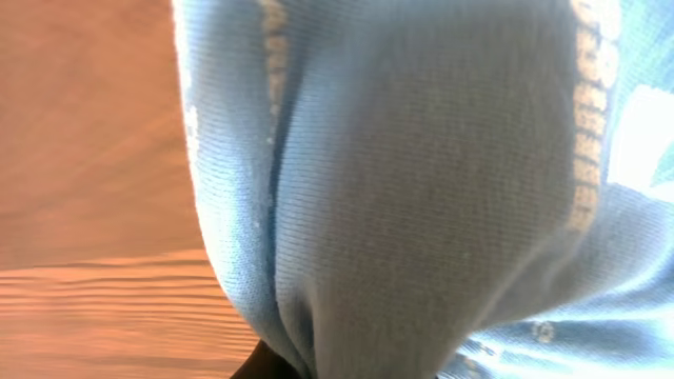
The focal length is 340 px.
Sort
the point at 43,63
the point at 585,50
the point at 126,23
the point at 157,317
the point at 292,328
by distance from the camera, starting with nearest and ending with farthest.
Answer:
the point at 292,328 → the point at 585,50 → the point at 126,23 → the point at 43,63 → the point at 157,317

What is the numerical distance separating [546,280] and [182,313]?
0.631 ft

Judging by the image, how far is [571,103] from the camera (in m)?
0.114

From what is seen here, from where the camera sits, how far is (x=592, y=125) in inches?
4.57

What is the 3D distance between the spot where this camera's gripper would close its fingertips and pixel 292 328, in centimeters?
2.5

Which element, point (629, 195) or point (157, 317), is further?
point (157, 317)

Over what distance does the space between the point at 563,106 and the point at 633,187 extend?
0.037 metres

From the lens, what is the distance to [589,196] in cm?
11.8

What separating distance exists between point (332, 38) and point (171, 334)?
201 mm

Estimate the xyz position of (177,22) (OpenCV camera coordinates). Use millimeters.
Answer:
(-70, -73, 147)

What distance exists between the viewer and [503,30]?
0.111 meters

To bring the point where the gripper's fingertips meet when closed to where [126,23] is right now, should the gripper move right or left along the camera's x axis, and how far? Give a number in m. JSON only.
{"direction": "left", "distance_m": 0.096}

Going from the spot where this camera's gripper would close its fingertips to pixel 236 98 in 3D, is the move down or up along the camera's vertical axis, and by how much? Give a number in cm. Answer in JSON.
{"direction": "up", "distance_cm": 6.7}

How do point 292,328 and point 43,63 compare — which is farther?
point 43,63

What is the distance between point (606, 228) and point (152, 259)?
0.219 metres

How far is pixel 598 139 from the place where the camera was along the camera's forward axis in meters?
0.117

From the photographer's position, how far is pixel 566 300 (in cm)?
12.4

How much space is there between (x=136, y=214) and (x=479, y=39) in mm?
189

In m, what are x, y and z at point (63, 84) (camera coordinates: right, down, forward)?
(-0.143, -0.055, 0.176)

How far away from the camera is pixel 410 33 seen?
119mm

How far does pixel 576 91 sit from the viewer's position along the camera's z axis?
11.4cm

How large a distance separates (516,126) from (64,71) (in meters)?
0.212

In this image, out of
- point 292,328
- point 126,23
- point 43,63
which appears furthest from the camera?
point 43,63

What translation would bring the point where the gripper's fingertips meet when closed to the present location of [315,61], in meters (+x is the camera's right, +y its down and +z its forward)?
(-0.007, -0.080, 0.028)

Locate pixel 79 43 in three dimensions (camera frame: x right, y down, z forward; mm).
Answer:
(-127, -72, 166)

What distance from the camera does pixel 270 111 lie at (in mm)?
126

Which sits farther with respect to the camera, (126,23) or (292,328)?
(126,23)
